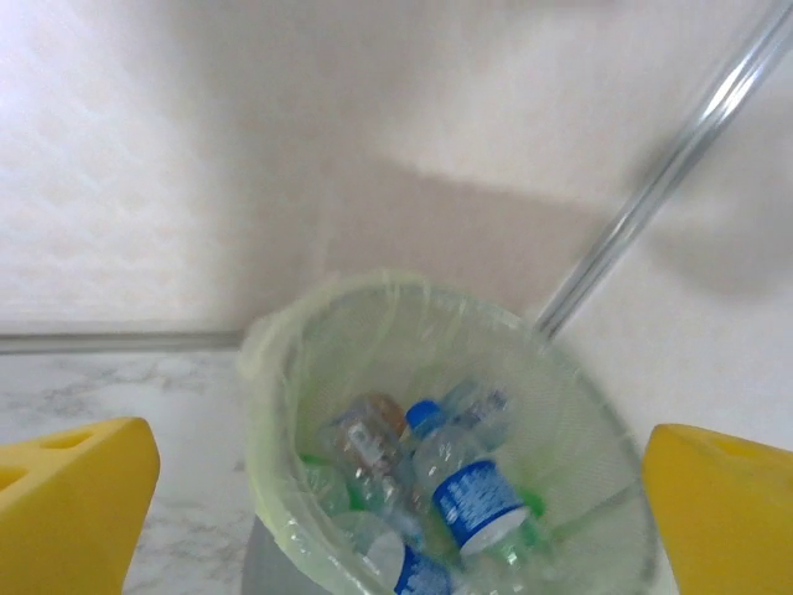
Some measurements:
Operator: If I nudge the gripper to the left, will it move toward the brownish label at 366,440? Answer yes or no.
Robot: Yes
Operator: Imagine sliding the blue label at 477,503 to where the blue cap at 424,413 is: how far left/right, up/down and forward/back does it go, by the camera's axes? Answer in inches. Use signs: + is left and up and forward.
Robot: [+1.3, +1.8, +2.7]
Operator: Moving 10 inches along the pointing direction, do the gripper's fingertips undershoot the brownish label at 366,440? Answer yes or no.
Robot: No
